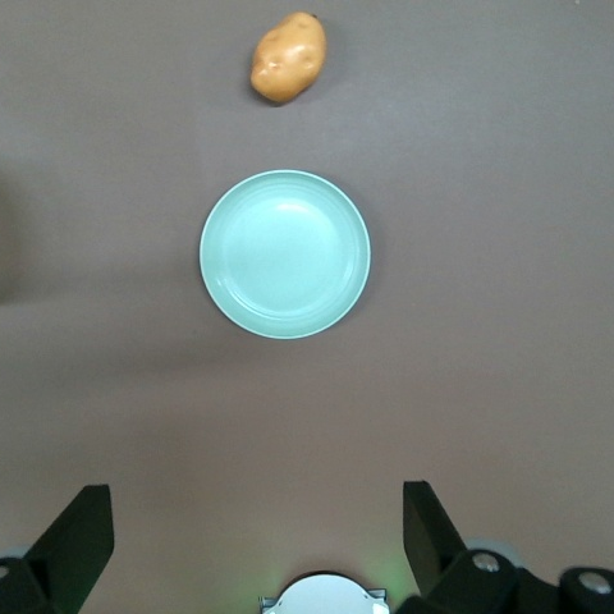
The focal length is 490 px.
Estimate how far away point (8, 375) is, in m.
0.625
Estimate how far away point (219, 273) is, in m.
0.584
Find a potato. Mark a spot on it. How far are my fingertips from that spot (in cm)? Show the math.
Where the fingertips would meet: at (262, 477), depth ≈ 15.5 cm
Potato: at (288, 58), depth ≈ 49.9 cm
Forward = object depth - fingertip depth = 49.9 - 15.5 = 34.4 cm
Right of the fingertips ≈ 0.5 cm
Down from the fingertips ≈ -30.7 cm
Distance = √(forward² + right² + down²) = √(34.4² + 0.5² + (-30.7)²) = 46.1 cm
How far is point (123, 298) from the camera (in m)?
0.604
